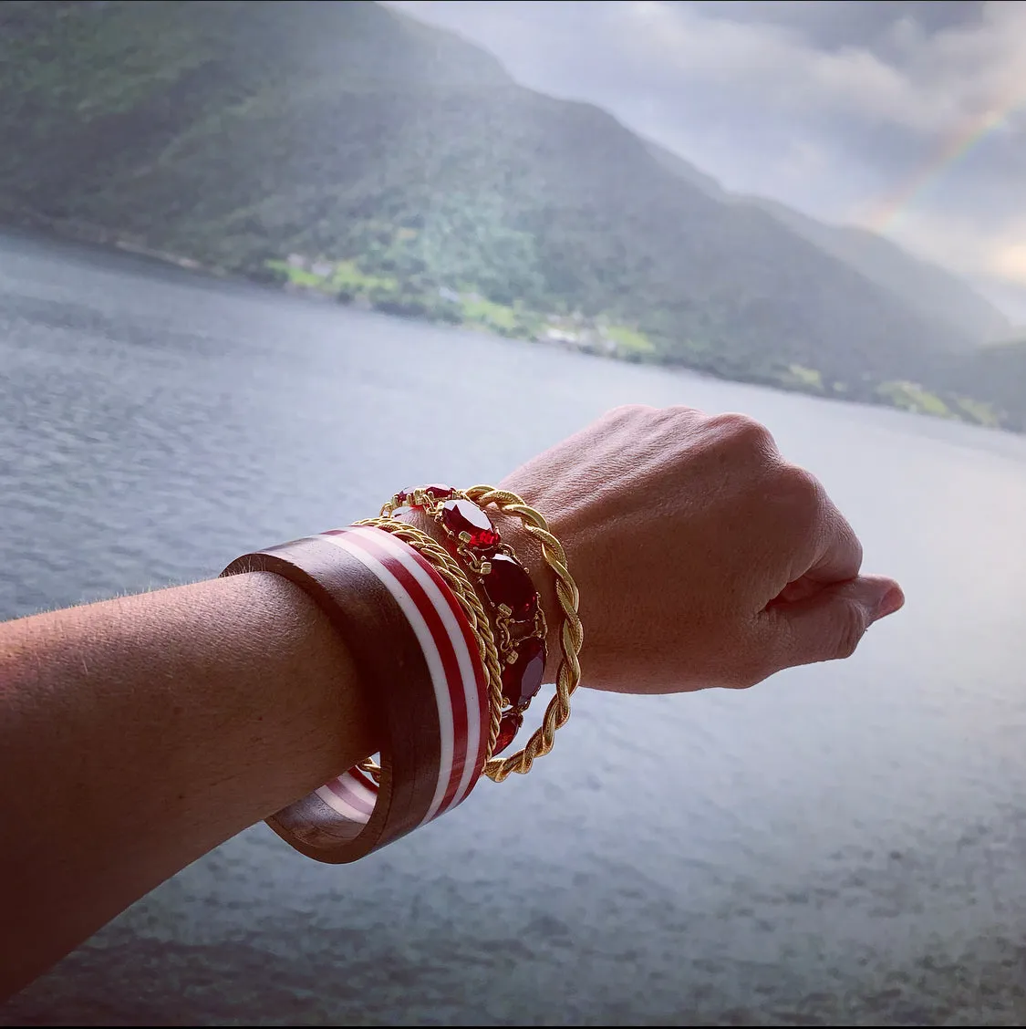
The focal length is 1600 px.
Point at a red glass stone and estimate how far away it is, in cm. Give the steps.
Pixel: (525, 672)
Edges: (513, 706), (536, 636)
Size in pixels = √((536 − 513)² + (706 − 636)²) = 74 px
Physical size ≈ 1.8 cm
Depth = focal length × physical size / size in pixels = 1600 × 1.8 / 74 = 38.9 cm
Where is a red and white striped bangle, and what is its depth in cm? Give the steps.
Pixel: (400, 684)
Edges: (373, 530), (400, 833)
Size in pixels = √((400 − 373)² + (833 − 530)²) = 304 px
Physical size ≈ 6.7 cm
Depth = focal length × physical size / size in pixels = 1600 × 6.7 / 304 = 35.3 cm
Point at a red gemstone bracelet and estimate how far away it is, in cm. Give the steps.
Pixel: (497, 591)
Edges: (446, 485), (536, 693)
Size in pixels = √((536 − 446)² + (693 − 485)²) = 227 px
Physical size ≈ 5.5 cm
Depth = focal length × physical size / size in pixels = 1600 × 5.5 / 227 = 38.8 cm
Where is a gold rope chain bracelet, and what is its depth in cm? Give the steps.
Pixel: (483, 626)
Edges: (463, 490), (547, 752)
Size in pixels = √((547 − 463)² + (752 − 490)²) = 275 px
Physical size ≈ 6.7 cm
Depth = focal length × physical size / size in pixels = 1600 × 6.7 / 275 = 39.0 cm
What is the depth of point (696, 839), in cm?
52.9
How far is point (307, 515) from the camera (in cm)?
53.3
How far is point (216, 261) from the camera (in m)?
0.56
